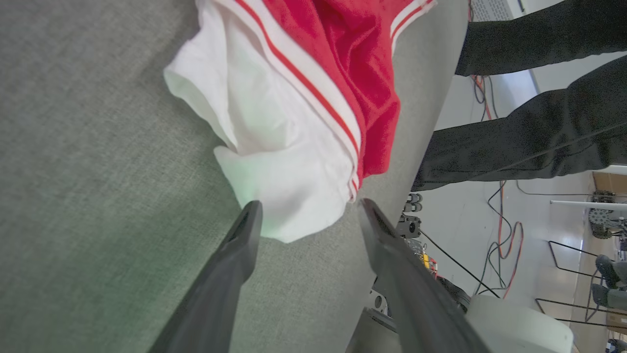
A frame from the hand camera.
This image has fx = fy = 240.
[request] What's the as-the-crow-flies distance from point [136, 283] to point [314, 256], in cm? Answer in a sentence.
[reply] A straight line from point [136, 283] to point [314, 256] would be 11.3 centimeters long.
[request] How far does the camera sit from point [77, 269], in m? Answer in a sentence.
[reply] In camera coordinates, point [77, 269] has a depth of 0.100 meters.
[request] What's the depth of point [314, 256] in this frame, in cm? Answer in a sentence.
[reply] The distance between the lens and point [314, 256] is 18.4 centimeters.
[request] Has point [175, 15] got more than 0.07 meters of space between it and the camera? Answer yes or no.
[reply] yes
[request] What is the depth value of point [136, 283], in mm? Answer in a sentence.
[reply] The camera is separated from point [136, 283] by 113 millimeters.
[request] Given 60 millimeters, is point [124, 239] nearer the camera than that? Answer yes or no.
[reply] no
